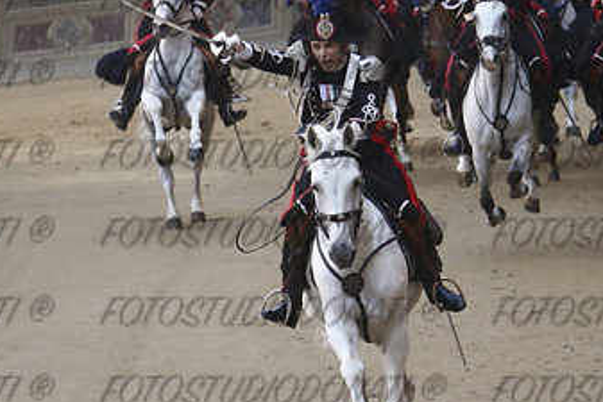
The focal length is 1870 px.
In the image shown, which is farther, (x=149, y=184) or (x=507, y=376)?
(x=149, y=184)

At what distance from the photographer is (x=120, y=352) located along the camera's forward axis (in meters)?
14.6

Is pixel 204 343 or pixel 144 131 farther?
pixel 144 131

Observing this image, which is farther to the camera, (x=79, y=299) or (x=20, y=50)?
(x=20, y=50)

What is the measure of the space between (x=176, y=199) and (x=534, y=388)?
8.65 metres

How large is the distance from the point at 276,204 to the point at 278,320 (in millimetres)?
9328

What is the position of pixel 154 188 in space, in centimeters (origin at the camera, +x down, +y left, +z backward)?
(-15, 171, -2189)

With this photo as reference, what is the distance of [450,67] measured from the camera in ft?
60.2

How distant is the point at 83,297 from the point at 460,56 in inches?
170

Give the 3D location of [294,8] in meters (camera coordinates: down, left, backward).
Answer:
(-3.23, 0.12, -31.34)

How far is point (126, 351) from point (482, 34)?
447 centimetres

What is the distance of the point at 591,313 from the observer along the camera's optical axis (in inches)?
608

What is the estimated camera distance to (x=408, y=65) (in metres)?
21.8

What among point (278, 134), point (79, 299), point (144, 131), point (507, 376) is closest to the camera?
point (507, 376)

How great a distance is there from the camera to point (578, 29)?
2002cm

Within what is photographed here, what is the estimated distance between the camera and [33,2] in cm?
3085

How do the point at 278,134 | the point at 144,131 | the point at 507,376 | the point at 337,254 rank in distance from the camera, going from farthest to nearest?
the point at 278,134 → the point at 144,131 → the point at 507,376 → the point at 337,254

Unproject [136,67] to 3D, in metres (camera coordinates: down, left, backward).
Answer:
(-1.40, 1.71, -19.48)

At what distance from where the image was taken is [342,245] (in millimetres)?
10103

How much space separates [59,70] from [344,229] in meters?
21.7

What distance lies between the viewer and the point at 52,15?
31.1 m

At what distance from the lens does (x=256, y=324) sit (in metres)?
15.5

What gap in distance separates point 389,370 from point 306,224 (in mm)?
1103
